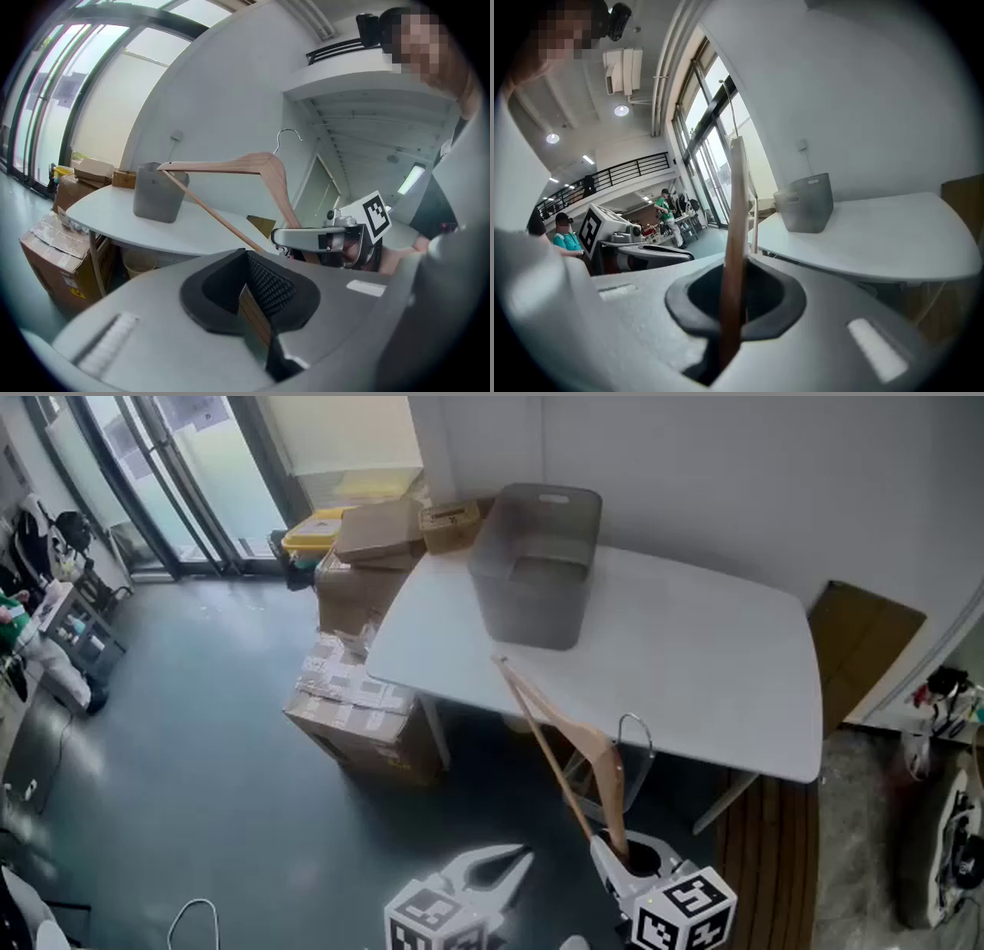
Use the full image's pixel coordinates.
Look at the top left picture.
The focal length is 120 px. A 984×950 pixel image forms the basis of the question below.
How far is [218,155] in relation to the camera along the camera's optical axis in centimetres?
108.9

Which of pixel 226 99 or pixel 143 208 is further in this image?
pixel 226 99

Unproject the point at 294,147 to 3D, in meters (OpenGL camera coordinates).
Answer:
(0.761, 0.726, -1.615)

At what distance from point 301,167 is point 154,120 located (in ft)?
6.844

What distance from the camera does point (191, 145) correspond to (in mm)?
934

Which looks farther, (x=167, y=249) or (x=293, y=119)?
(x=293, y=119)

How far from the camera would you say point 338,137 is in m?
1.761

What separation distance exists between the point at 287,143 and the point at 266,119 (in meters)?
0.480

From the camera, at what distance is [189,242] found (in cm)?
48.4

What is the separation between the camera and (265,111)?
117.5 cm

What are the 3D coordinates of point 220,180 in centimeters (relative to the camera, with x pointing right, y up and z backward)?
(-25.4, 15.0, -117.7)

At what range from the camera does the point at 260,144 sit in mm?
1291

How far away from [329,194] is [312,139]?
2.513 metres

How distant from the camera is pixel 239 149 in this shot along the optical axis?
46.31 inches

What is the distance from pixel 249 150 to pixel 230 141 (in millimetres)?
248

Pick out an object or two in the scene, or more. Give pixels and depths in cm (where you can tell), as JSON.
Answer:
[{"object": "bin", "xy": [157, 200], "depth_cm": 46.6}, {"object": "hanger", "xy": [260, 166]}]

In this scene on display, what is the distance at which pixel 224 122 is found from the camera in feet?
3.304

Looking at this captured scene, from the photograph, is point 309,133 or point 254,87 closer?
point 254,87
